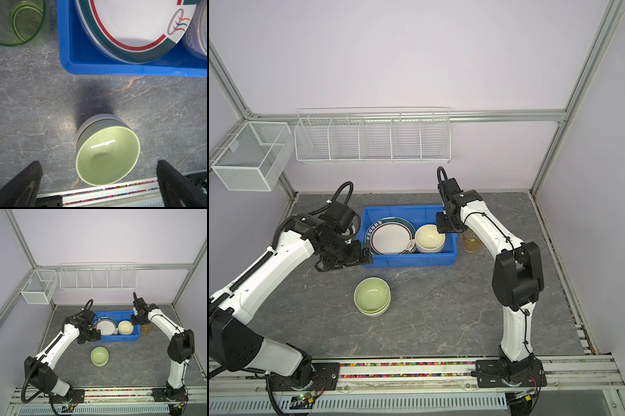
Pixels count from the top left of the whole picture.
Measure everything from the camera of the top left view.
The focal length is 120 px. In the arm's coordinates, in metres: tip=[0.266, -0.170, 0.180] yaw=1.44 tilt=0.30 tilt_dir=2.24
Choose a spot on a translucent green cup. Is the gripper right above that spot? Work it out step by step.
Translucent green cup: pixel (4, 21)
Spot straight below the gripper: (78, 106)
Offset right in the picture ~ -0.117 m
Offset up in the picture ~ 0.145 m
Picture right, in the arm's axes = (cos(yaw), sin(yaw)) = (cos(1.44), sin(1.44)) = (0.130, 0.991)
Picture up, in the arm's axes = (-sin(yaw), cos(yaw)) = (-0.991, 0.130)
Move = offset right * picture right + offset up * picture up = -0.117 * (0.130, 0.991) + 0.145 * (-0.991, 0.130) = (-0.159, -0.097) m
Goal = tip + move = (0.266, -0.170) + (-0.159, -0.097) = (0.107, -0.267) m
Distance to move = sqrt((-0.159)**2 + (-0.097)**2) = 0.186 m
Lined up (within 0.02 m)? 0.186 >= 0.02, so no
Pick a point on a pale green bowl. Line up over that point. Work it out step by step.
Pale green bowl: pixel (106, 155)
Spot straight below the gripper: (78, 106)
Offset right in the picture ~ 0.052 m
Offset up in the picture ~ -0.094 m
Picture right, in the arm's axes = (cos(yaw), sin(yaw)) = (cos(1.44), sin(1.44)) = (0.130, 0.991)
Picture up, in the arm's axes = (-sin(yaw), cos(yaw)) = (-0.991, 0.130)
Move = offset right * picture right + offset up * picture up = 0.052 * (0.130, 0.991) + (-0.094) * (-0.991, 0.130) = (0.100, 0.039) m
Goal = tip + move = (0.266, -0.170) + (0.100, 0.039) = (0.366, -0.131) m
Distance to move = sqrt(0.100**2 + 0.039**2) = 0.107 m
Lined up already (within 0.02 m)? 0.107 >= 0.02, so no
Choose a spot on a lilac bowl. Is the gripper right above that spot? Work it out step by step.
Lilac bowl: pixel (194, 35)
Spot straight below the gripper: (78, 106)
Offset right in the picture ~ 0.193 m
Offset up in the picture ~ 0.124 m
Picture right, in the arm's axes = (cos(yaw), sin(yaw)) = (cos(1.44), sin(1.44)) = (0.130, 0.991)
Picture up, in the arm's axes = (-sin(yaw), cos(yaw)) = (-0.991, 0.130)
Move = offset right * picture right + offset up * picture up = 0.193 * (0.130, 0.991) + 0.124 * (-0.991, 0.130) = (-0.098, 0.207) m
Goal = tip + move = (0.266, -0.170) + (-0.098, 0.207) = (0.168, 0.037) m
Distance to move = sqrt((-0.098)**2 + 0.207**2) = 0.229 m
Lined up (within 0.02 m)? 0.229 >= 0.02, so no
